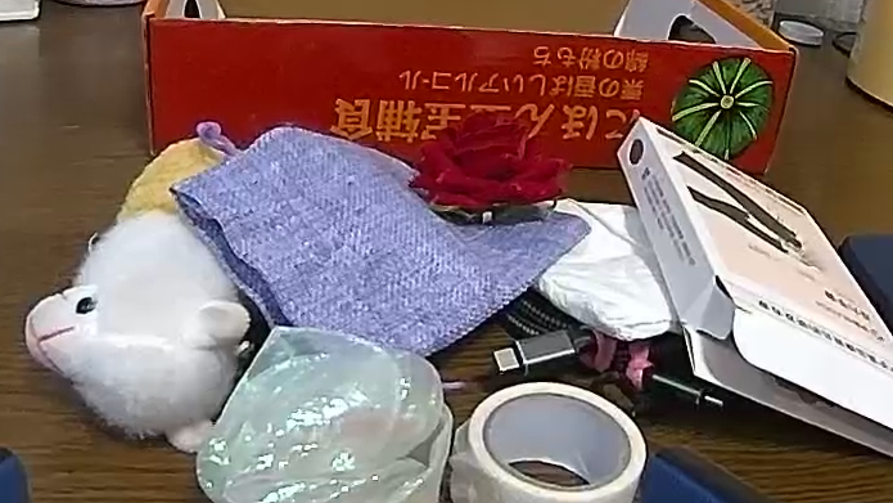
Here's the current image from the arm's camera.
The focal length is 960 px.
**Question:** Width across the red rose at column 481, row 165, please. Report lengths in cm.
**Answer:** Just about 3.6 centimeters.

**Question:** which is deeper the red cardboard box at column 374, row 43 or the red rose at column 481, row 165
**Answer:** The more distant is the red cardboard box.

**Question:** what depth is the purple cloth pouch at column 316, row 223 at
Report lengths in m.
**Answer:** The purple cloth pouch at column 316, row 223 sits about 0.295 meters away.

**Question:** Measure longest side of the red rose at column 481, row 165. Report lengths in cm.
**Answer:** Roughly 5.3 centimeters at its longest.

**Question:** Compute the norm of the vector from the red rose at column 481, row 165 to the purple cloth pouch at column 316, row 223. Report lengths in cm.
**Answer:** Somewhere around 7.8 centimeters.

